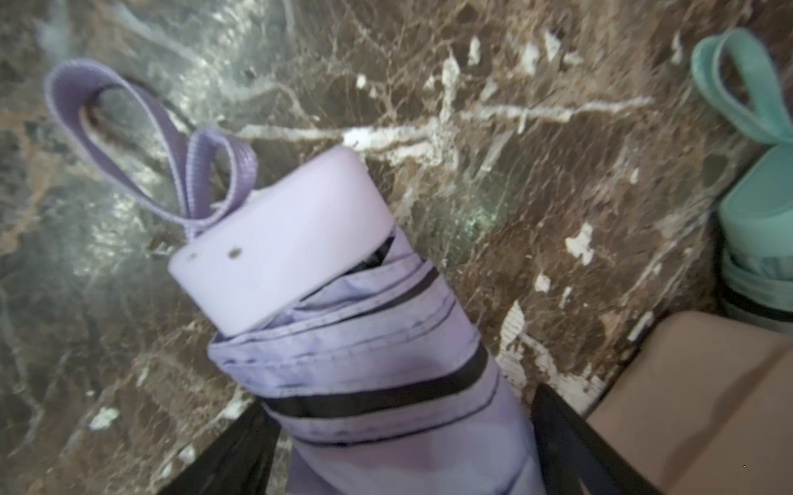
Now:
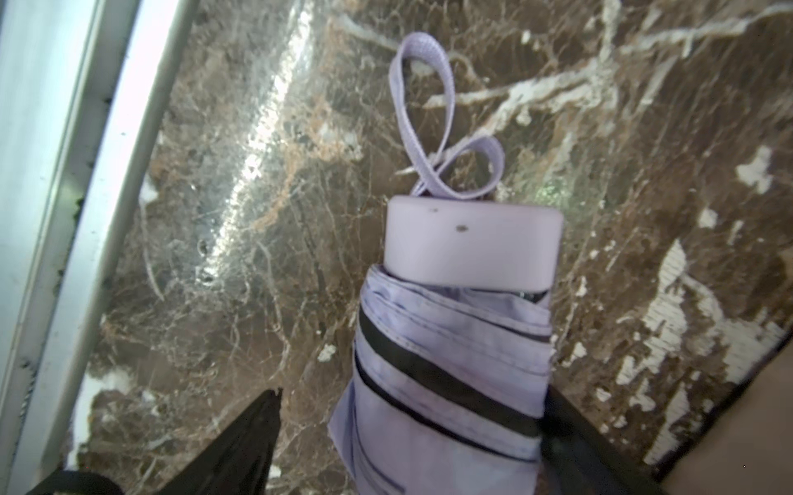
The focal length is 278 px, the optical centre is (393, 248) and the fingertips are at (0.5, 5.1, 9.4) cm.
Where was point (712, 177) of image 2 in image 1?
[545, 246]
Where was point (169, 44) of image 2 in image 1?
out of view
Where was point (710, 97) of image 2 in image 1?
[542, 174]
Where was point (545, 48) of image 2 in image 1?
[382, 97]
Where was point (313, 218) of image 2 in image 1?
[78, 250]
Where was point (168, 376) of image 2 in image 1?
out of view
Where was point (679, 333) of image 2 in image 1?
[520, 387]
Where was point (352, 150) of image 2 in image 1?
[138, 171]
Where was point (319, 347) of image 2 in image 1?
[91, 412]
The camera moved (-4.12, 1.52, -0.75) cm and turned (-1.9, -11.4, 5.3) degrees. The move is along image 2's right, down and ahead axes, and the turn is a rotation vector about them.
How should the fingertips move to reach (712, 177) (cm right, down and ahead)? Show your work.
In image 1: (545, 246)
Lens distortion: small
Without the rotation = (545, 246) rotated by (1.9, 11.4, -5.3) degrees = (626, 217)
Parallax in x = 626 - 712 = -86 px
Pixels from centre = 626 - 393 = 233 px
Depth = (focal length * move right - pixels from centre * move ahead) / parallax = (278 * (-4.12) - 233 * (-0.75)) / (-86) = (-1145.36 - (-174.75)) / (-86) = -970.61 / (-86) = 11.3 cm
Right of the camera ~ 13.0 cm
Down from the camera ~ -2.7 cm
Offset = (right, down, depth) - fingertips = (13.0, -2.7, 11.3) - (0.5, 5.1, 9.4) = (12.5, -7.8, 1.9) cm
Is that point where the fingertips would close? no
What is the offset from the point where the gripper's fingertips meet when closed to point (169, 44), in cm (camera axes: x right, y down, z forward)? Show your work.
In image 1: out of view, so can't triangulate
Depth by eye ~ 8.2 cm
Right of the camera ~ -6.7 cm
Down from the camera ~ -5.7 cm
Offset = (right, down, depth) - fingertips = (-6.7, -5.7, 8.2) - (0.5, 5.1, 9.4) = (-7.2, -10.8, -1.2) cm
Is that point where the fingertips would close? no
